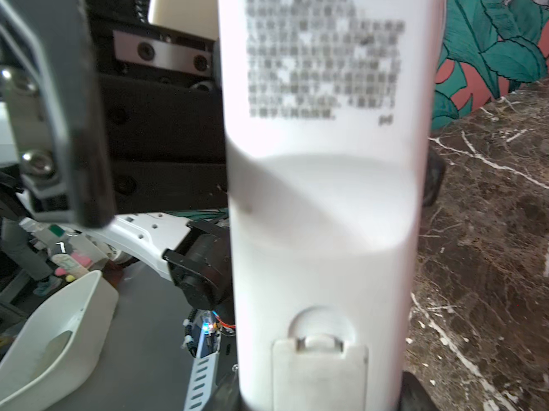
The scene depth at the small rectangular battery cover at pixel <320, 385> is 67 mm.
Measured in 3D, the distance from the white plastic scoop-shaped tub at pixel <48, 345> to the small rectangular battery cover at pixel <320, 385> is 736 mm.
distance from the point at <150, 64> to the point at <429, 323> is roughly 323 mm
As far as I can tell, the white plastic scoop-shaped tub at pixel <48, 345> is 608 mm from the camera.
Of the point at <281, 239> and the point at <145, 336>, the camera is farther from the point at <145, 336>.
